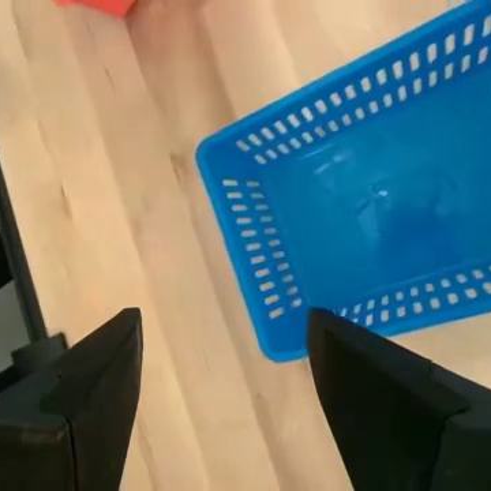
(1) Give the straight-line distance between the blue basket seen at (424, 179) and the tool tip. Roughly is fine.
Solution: 17cm
